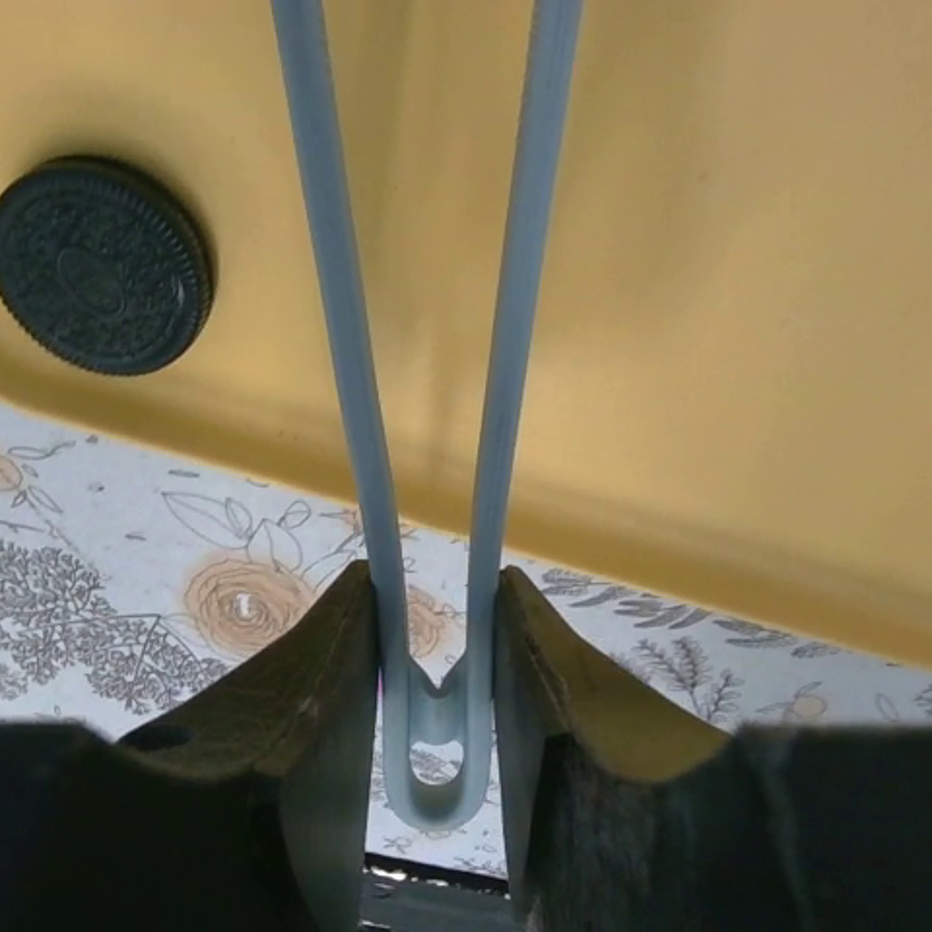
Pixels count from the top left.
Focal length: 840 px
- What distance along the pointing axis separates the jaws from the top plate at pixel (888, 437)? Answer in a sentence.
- The top plate at pixel (888, 437) lies ahead of the gripper tips, along the gripper axis, by 4.6 centimetres.
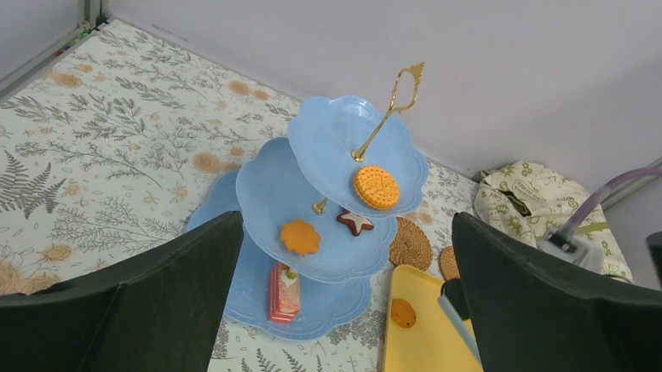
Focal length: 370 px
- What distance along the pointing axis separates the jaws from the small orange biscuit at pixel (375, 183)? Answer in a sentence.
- The small orange biscuit at pixel (375, 183) lies ahead of the gripper tips, along the gripper axis, by 13.7 centimetres.
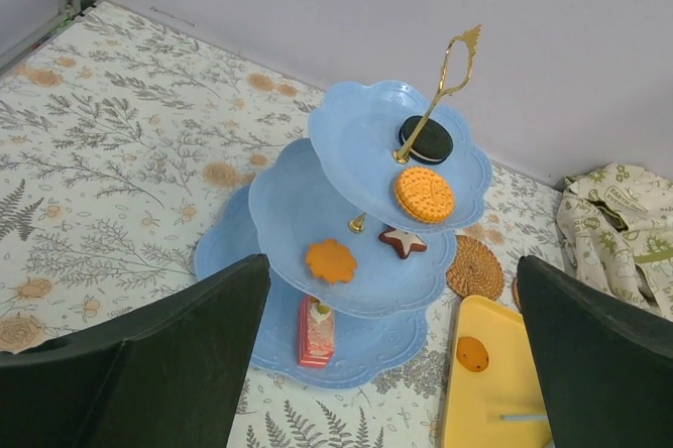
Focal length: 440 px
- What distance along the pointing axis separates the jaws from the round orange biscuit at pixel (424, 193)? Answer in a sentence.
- The round orange biscuit at pixel (424, 193) lies ahead of the gripper tips, along the gripper axis, by 13.5 centimetres.
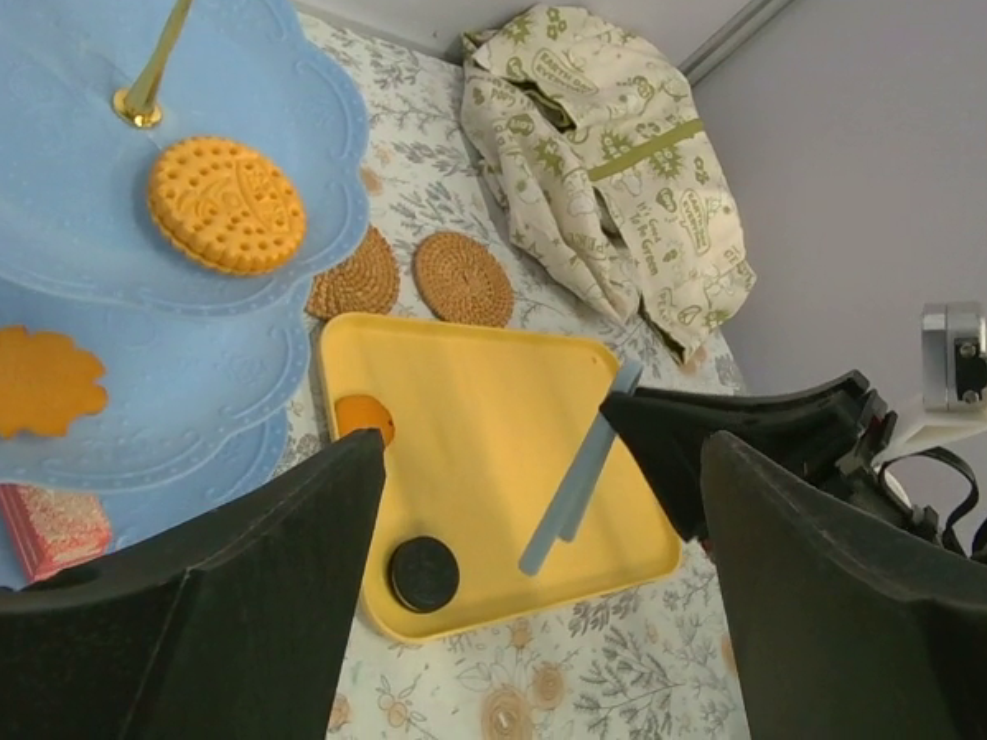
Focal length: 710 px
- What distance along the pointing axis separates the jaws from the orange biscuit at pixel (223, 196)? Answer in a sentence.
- The orange biscuit at pixel (223, 196) lies ahead of the gripper tips, along the gripper axis, by 9.7 centimetres.
